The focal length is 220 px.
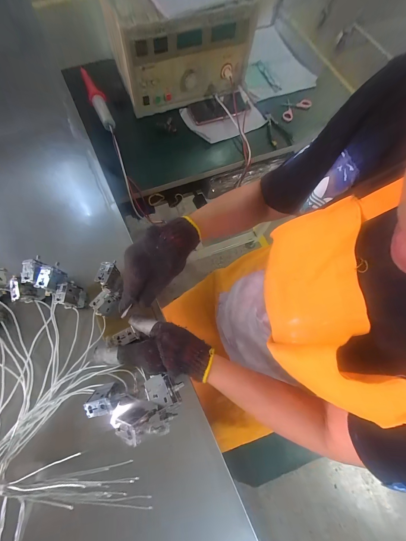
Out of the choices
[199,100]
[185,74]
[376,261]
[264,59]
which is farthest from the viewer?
[264,59]

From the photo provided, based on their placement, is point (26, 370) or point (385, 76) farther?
point (26, 370)

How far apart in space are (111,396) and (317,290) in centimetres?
29.9

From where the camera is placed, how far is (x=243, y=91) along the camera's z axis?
72.6 centimetres

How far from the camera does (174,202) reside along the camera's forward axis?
77.2 centimetres

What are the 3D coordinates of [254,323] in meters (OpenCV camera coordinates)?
(0.080, 0.089, 0.351)

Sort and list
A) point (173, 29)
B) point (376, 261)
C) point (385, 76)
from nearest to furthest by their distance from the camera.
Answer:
point (376, 261), point (385, 76), point (173, 29)

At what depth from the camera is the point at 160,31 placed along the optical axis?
558 mm

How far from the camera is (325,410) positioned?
0.259 meters

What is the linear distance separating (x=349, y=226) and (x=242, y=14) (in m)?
0.662

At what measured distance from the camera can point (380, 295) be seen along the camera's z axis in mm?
181

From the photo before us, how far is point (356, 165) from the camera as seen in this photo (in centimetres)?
22.1

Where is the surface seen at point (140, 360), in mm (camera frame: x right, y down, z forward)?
(-86, 126, 281)

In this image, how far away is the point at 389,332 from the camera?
0.169 metres

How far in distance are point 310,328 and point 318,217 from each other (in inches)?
4.52

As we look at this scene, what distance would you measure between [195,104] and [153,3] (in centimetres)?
20.5

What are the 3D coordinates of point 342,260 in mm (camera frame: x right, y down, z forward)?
(127, -6, 212)

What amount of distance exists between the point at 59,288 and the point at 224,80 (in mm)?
715

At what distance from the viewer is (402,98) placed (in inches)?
7.95

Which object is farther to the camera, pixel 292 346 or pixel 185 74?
pixel 185 74

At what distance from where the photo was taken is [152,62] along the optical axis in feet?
1.936

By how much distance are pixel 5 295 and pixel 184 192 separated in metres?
0.588

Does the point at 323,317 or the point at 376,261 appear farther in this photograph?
the point at 323,317
